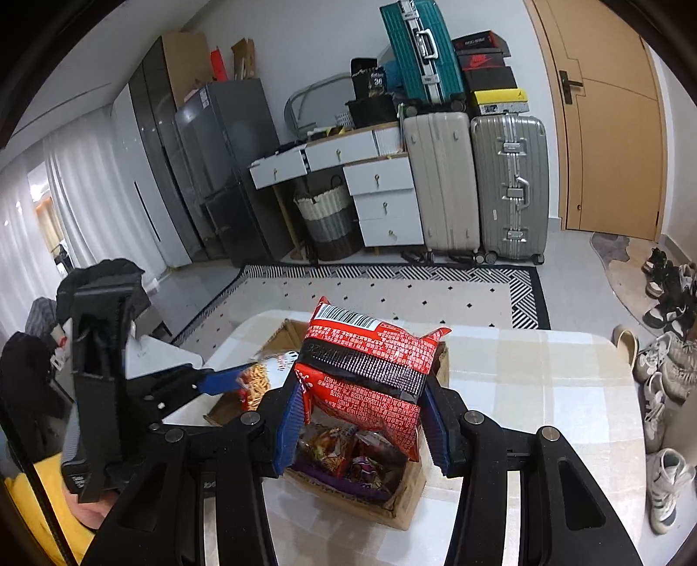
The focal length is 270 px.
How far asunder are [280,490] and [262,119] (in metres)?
2.268

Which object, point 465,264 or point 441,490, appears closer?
point 441,490

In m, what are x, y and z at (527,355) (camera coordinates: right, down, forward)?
(0.229, 0.073, 0.308)

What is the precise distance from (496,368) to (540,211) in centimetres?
114.6

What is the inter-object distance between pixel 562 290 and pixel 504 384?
1087 millimetres

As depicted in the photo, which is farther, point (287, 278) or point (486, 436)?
point (287, 278)

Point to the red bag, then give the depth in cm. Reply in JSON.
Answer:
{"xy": [370, 370], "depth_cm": 9.7}

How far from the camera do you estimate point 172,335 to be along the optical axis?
5.174 ft

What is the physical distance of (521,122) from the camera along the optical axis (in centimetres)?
81.7

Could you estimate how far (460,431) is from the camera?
6.9 cm

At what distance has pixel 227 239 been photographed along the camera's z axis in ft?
6.714

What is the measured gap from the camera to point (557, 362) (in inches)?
11.09

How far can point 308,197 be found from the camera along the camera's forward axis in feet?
5.003

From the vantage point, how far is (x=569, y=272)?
109.4cm

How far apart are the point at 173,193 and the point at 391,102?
226.1cm

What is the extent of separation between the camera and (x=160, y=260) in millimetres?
2831

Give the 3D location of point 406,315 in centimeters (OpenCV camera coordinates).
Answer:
(20.0, 5.7, 113.8)

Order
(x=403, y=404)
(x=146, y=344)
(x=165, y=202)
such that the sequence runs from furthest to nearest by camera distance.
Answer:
(x=165, y=202)
(x=146, y=344)
(x=403, y=404)
